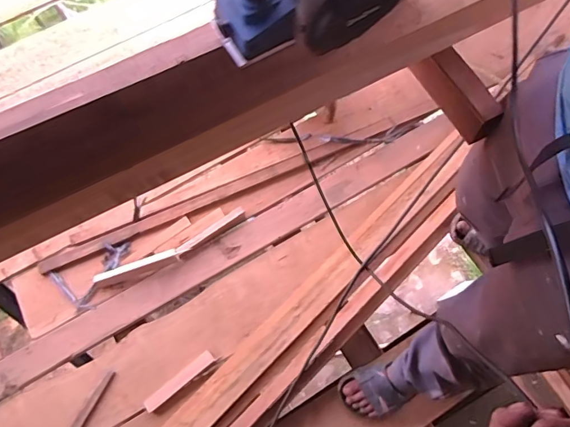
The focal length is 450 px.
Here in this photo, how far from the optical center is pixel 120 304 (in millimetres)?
1173

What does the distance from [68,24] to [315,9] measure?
1311 mm

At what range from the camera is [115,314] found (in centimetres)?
116.6

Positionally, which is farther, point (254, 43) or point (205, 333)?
point (205, 333)

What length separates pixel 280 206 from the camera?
1.256 metres

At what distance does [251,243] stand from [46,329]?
22.17 inches

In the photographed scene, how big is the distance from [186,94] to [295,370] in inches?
28.58

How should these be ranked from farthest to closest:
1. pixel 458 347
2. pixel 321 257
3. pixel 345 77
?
pixel 321 257 > pixel 458 347 > pixel 345 77

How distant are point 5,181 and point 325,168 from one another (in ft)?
2.956

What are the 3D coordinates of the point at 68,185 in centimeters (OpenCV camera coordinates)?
(-24.2, -3.1, 51.1)

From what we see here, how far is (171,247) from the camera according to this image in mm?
1202

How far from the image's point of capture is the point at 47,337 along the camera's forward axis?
45.48 inches

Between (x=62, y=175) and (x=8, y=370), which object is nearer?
(x=62, y=175)

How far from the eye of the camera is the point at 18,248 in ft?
1.798

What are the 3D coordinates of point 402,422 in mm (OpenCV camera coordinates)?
(270, 481, 1016)

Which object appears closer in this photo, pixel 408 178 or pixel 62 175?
pixel 62 175

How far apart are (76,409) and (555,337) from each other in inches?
41.67

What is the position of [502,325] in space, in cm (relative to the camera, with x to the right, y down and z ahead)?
(27.4, 14.1, 55.3)

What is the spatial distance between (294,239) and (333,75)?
2.306 feet

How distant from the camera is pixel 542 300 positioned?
512 millimetres

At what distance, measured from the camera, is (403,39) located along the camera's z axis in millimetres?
575

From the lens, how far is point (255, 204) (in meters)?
1.260

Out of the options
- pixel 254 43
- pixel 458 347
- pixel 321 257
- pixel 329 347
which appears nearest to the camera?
pixel 254 43
